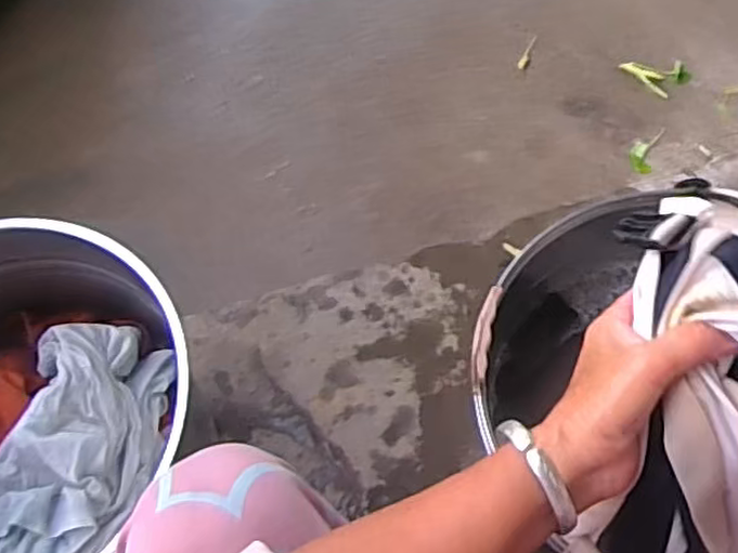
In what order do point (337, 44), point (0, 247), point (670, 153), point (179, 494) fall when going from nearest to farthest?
point (179, 494), point (0, 247), point (670, 153), point (337, 44)

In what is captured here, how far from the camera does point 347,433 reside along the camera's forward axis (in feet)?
2.762

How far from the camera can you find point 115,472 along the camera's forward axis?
26.74 inches

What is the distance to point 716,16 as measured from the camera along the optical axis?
3.782 ft

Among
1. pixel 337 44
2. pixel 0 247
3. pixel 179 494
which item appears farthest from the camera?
pixel 337 44

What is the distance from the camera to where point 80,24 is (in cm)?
130.6

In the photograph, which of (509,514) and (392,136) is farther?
(392,136)

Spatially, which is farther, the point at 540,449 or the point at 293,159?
the point at 293,159

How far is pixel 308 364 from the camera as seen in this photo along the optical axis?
88.9cm

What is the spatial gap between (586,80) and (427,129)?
0.272 metres

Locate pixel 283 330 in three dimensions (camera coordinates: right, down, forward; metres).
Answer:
(-0.106, 0.067, 0.908)

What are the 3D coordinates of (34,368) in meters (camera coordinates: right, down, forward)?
(-0.325, 0.090, 0.723)

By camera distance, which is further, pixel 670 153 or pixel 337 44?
pixel 337 44

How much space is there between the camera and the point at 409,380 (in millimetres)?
869

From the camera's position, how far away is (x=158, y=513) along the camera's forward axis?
0.383m

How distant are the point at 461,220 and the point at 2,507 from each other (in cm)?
65.6

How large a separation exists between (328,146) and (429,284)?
29.3 cm

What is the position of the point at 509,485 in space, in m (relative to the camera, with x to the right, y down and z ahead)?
(0.068, 0.101, 0.347)

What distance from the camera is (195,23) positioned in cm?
123.6

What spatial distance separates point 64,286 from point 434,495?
53.0 centimetres

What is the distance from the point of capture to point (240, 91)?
3.845 feet

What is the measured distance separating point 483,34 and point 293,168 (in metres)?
0.390

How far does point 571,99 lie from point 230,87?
540 mm
